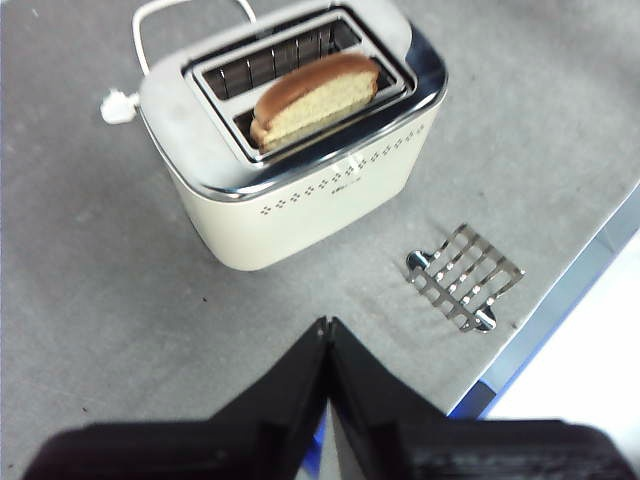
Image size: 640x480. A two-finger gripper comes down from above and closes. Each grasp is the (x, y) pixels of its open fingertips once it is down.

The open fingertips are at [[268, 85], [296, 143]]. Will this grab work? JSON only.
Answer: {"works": true}

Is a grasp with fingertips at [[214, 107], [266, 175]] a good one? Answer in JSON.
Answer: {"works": false, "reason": "misses"}

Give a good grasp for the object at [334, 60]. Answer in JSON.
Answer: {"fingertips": [[269, 82], [324, 132]]}

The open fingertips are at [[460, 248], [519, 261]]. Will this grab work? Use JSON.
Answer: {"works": true}

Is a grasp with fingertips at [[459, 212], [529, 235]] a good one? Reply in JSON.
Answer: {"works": false, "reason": "misses"}

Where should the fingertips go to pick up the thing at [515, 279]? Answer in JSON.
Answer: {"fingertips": [[472, 250], [522, 261]]}

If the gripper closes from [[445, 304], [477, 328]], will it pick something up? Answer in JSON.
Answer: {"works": false, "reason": "finger_hits_object"}

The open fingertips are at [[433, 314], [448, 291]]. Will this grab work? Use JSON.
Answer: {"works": true}

